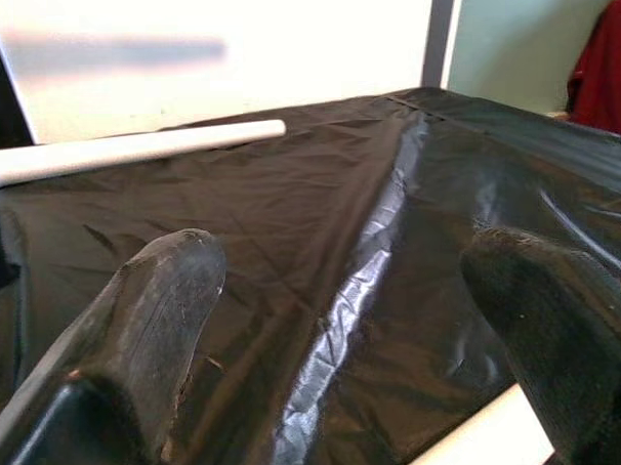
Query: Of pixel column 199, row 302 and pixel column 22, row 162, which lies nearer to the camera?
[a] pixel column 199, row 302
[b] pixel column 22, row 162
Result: a
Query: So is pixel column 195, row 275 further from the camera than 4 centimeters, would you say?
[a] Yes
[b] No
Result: a
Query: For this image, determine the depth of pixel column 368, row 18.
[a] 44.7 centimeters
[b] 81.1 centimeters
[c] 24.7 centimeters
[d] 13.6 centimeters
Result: b
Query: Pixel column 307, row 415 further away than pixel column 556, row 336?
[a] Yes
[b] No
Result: a
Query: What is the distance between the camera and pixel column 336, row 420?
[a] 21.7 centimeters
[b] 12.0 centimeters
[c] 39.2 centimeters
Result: a
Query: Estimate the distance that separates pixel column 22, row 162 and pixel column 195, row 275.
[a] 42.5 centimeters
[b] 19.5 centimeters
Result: a
